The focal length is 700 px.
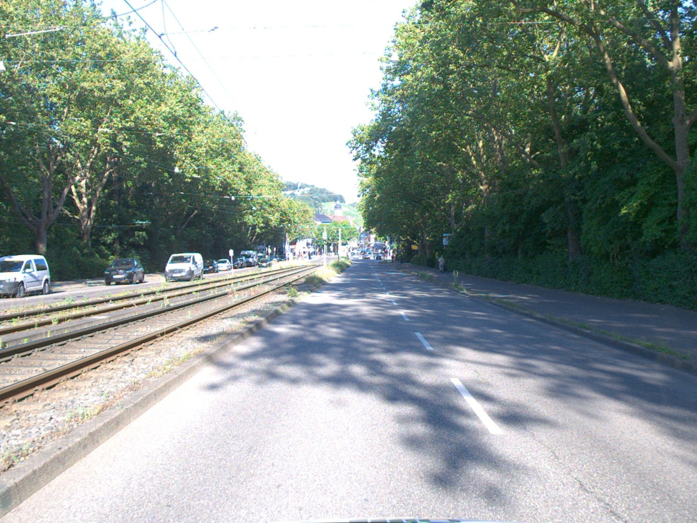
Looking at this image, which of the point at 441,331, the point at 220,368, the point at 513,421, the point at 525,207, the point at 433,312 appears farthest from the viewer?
the point at 525,207

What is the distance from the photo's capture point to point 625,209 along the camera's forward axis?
21.8m

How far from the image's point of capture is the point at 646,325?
50.2 ft

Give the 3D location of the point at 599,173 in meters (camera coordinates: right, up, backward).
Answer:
(8.99, 3.01, -24.93)

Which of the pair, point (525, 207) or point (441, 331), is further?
point (525, 207)

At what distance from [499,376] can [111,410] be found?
517 centimetres

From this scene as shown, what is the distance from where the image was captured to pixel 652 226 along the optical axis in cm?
2116

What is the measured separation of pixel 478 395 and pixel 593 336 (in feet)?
23.3

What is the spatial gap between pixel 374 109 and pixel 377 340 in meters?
39.5

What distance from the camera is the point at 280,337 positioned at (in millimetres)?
14123

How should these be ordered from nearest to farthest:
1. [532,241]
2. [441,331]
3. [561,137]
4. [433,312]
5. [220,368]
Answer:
[220,368] < [441,331] < [433,312] < [561,137] < [532,241]

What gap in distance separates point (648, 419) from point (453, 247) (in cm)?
6472

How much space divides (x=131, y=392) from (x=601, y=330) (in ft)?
33.6

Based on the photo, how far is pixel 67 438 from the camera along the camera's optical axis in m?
5.59

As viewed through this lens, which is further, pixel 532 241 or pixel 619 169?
pixel 532 241

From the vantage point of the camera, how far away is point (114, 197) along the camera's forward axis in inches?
2564

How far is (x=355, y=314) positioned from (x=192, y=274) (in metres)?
31.5

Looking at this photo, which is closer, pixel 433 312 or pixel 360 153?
pixel 433 312

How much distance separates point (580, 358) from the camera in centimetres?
1154

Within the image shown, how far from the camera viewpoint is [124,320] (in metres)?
17.3

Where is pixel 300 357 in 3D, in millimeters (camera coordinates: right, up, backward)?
(-758, -1443, -11147)

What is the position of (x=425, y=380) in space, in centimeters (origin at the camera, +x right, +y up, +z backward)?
(100, -148, -914)

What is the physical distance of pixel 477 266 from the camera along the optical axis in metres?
54.4
